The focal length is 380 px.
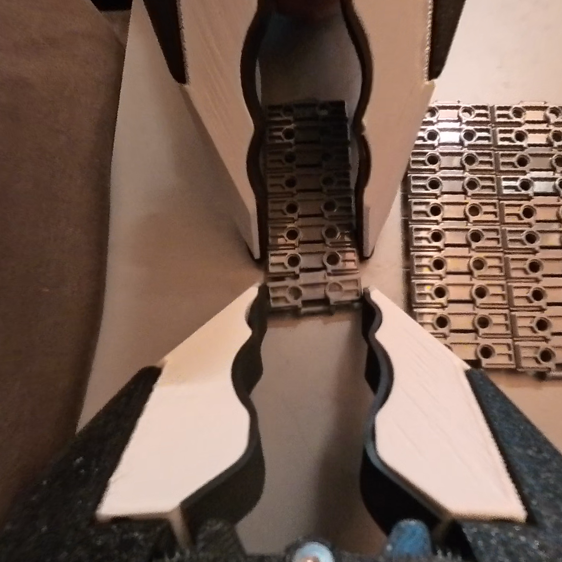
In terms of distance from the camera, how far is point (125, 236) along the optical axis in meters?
0.180

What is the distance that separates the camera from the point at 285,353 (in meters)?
0.152

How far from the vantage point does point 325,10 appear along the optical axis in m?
0.180

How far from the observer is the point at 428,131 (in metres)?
0.170

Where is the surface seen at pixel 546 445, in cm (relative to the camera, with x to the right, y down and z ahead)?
(5.3, 3.3, 6.5)

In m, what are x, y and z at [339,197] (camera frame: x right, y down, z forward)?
(0.027, -0.034, 0.166)

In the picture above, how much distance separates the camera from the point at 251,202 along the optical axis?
0.145 m

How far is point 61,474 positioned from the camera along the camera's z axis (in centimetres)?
6.9

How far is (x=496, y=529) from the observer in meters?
0.052

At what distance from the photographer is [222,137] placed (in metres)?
0.137

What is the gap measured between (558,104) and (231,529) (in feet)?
0.685

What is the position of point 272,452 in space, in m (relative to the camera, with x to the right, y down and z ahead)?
(-0.002, 0.067, 0.139)

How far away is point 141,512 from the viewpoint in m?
0.061
